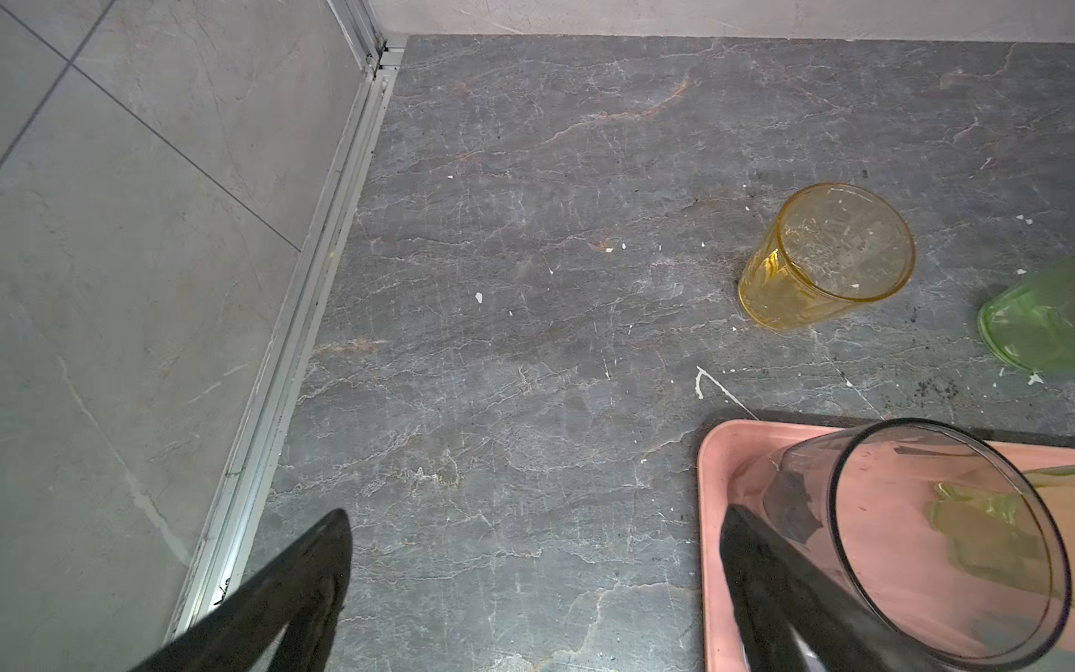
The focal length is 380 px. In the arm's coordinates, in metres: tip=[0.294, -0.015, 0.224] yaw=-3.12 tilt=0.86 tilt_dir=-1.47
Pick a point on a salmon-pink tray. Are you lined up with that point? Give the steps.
Salmon-pink tray: at (741, 439)
Going straight down, the gripper lands at: (557, 503)
Gap right in the image ~ 0.142 m
Gap up in the image ~ 0.041 m
Image right, in the arm's axes = (cos(yaw), sin(yaw)) = (cos(-3.12), sin(-3.12)) = (-1.000, -0.022)
Image up, in the arm's axes = (-sin(yaw), cos(yaw)) = (0.022, -1.000)
Move = gap right * image right + gap up * image up = 0.142 * (-1.000, -0.022) + 0.041 * (0.022, -1.000) = (-0.141, -0.044) m
Target = tip + move = (0.294, -0.015) + (-0.141, -0.044) = (0.153, -0.059) m
Distance to move = sqrt((-0.141)**2 + (-0.044)**2) = 0.148 m
Lined up (within 0.02 m)? 0.148 >= 0.02, so no
